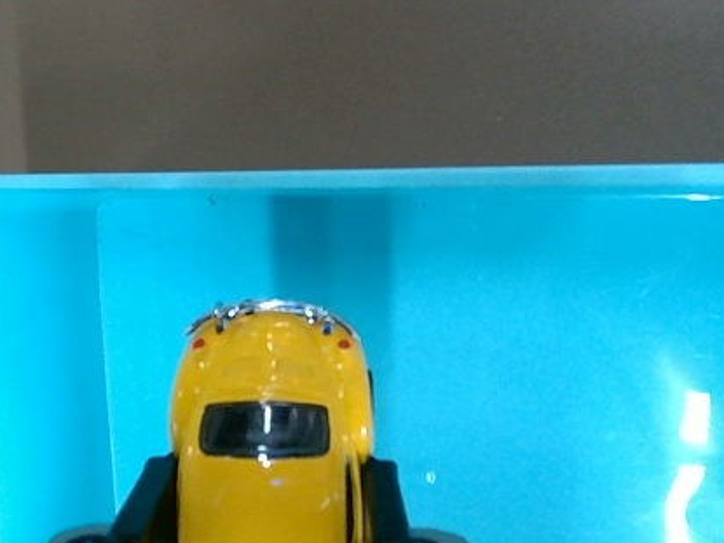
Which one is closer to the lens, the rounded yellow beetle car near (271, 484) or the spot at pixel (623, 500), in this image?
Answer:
the rounded yellow beetle car near (271, 484)
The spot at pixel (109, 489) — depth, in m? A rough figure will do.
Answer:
0.31 m
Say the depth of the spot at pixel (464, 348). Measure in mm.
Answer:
258 mm
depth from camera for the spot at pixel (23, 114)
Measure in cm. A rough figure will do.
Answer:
30 cm
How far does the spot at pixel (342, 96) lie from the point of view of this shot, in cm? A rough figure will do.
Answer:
26 cm
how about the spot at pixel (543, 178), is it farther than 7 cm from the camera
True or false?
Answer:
true
